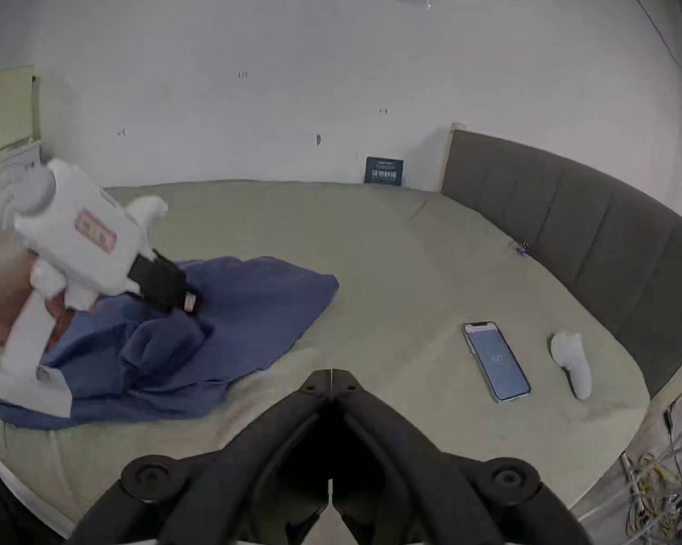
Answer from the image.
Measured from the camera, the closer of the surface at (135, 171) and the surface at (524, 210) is the surface at (524, 210).
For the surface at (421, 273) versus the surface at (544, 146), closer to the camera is the surface at (421, 273).
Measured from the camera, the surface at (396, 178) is 1153 millimeters away.
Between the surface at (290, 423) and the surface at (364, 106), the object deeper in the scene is the surface at (364, 106).
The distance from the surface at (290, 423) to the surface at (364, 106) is 1170 millimeters.
